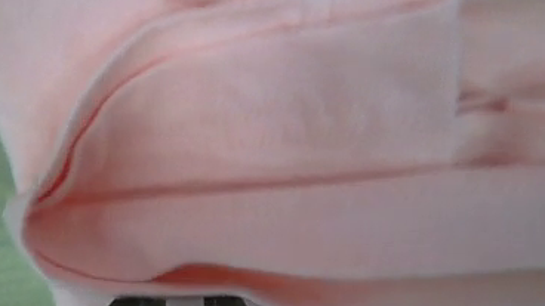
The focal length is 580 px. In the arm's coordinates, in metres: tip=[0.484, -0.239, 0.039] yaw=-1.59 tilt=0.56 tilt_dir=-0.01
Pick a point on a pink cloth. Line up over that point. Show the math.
Pink cloth: at (344, 82)
Where the gripper would land: (183, 276)
Offset right in the image: about 0.037 m
Offset up in the image: about 0.050 m
Image right, in the arm's axes = (cos(yaw), sin(yaw)) = (cos(-1.59), sin(-1.59)) = (-0.019, -1.000)
Image up, in the arm's axes = (-sin(yaw), cos(yaw)) = (1.000, -0.019)
Move = offset right * image right + offset up * image up = 0.037 * (-0.019, -1.000) + 0.050 * (1.000, -0.019) = (0.049, -0.038) m
Target = tip + move = (0.484, -0.239) + (0.049, -0.038) = (0.533, -0.277) m
Distance to move = sqrt(0.049^2 + (-0.038)^2) = 0.062 m
Lined up to begin with (within 0.02 m)? 0.062 >= 0.02, so no
